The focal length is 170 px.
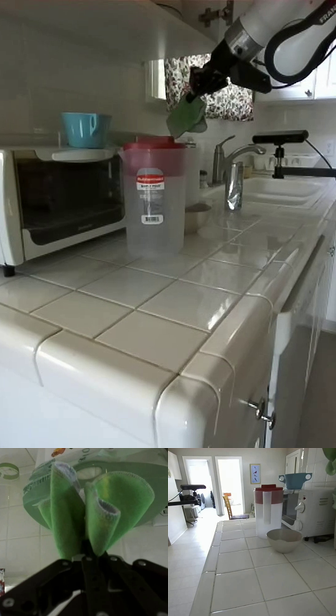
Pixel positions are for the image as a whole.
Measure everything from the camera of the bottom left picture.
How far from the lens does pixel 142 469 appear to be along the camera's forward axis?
9.92 inches

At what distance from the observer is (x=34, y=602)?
0.084 m

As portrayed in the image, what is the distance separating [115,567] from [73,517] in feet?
0.207

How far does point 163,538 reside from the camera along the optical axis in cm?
44.1

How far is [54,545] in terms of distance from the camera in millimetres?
482

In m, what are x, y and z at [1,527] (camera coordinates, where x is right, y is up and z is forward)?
(-0.266, 0.015, 0.522)

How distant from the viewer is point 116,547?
452 mm

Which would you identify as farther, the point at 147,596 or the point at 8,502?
the point at 8,502

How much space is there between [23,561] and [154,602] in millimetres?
454

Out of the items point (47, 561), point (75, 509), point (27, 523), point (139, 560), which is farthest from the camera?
point (27, 523)

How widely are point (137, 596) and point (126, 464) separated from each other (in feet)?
0.674

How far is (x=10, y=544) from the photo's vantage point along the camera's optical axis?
50.1 cm

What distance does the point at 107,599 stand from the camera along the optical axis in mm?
80

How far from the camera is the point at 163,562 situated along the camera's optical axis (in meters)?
0.427

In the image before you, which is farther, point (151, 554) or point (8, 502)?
point (8, 502)

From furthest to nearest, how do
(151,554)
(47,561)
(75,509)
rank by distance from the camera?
(47,561)
(151,554)
(75,509)

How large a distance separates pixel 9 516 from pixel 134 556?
38.7cm

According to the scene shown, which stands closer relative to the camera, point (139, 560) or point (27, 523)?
point (139, 560)

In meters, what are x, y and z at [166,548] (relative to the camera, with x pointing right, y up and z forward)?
(0.193, -0.040, 0.434)

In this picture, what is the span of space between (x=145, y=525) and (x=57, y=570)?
0.387 meters

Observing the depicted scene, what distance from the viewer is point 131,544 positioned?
0.449m

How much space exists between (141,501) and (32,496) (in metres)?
0.171

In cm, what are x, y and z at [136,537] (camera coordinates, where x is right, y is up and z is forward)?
(13.0, -1.3, 45.2)
